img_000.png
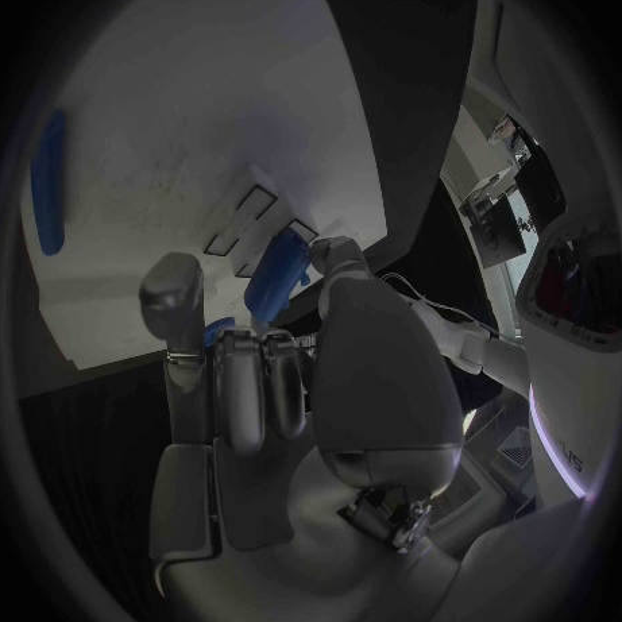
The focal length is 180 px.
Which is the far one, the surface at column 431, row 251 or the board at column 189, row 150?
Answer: The surface at column 431, row 251 is deeper.
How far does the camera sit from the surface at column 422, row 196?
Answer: Depth: 218 millimetres.
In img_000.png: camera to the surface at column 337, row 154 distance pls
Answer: I'd estimate 102 millimetres.
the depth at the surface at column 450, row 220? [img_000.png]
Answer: The depth is 980 millimetres.
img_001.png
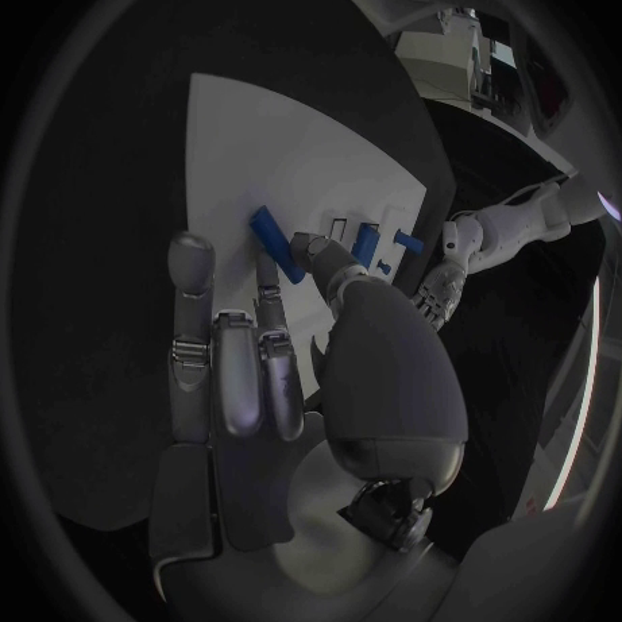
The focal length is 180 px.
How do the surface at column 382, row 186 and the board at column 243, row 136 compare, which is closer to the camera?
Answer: Looks like the board at column 243, row 136.
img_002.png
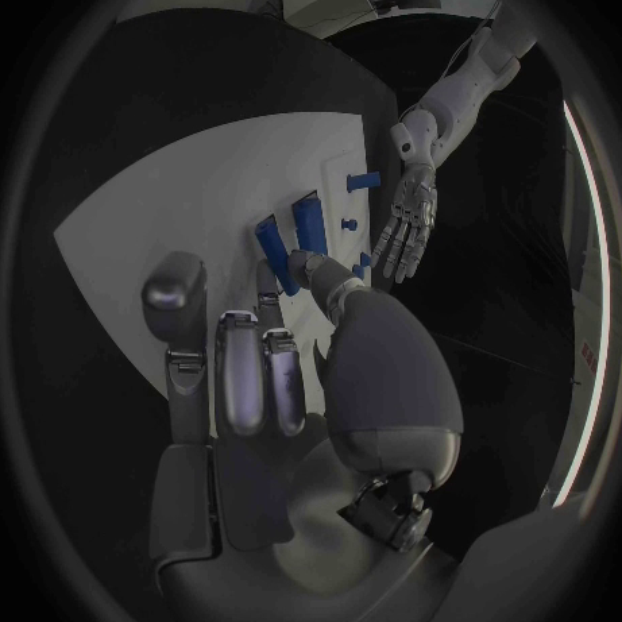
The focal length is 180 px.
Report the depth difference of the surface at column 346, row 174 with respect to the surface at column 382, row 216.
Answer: Depth difference is -190 millimetres.
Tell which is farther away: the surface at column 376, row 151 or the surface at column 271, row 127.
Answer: The surface at column 376, row 151 is the more distant one.
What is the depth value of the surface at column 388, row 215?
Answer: Estimated at 474 millimetres.
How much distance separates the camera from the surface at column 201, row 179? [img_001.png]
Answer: Depth: 81 millimetres.
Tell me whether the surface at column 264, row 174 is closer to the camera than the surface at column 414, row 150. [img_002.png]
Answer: Yes
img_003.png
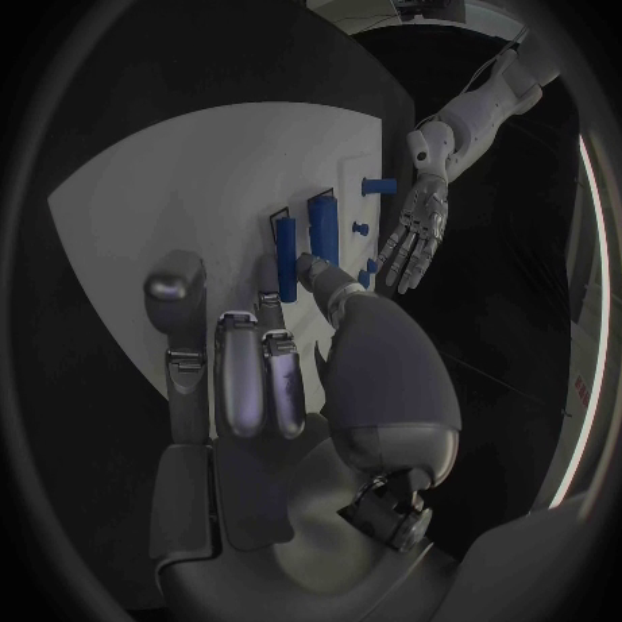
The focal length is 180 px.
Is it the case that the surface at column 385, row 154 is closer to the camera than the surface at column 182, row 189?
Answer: No
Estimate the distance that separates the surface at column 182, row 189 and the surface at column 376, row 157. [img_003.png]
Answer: Approximately 324 millimetres.
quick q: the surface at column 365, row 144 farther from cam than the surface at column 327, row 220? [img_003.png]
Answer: Yes
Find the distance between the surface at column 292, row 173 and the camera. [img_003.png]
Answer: Looks like 150 millimetres.
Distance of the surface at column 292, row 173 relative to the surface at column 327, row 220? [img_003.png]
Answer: roughly 49 millimetres
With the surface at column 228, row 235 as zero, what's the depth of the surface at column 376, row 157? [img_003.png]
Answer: Just about 153 millimetres.
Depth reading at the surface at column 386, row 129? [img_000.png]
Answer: The camera is 94 millimetres from the surface at column 386, row 129.
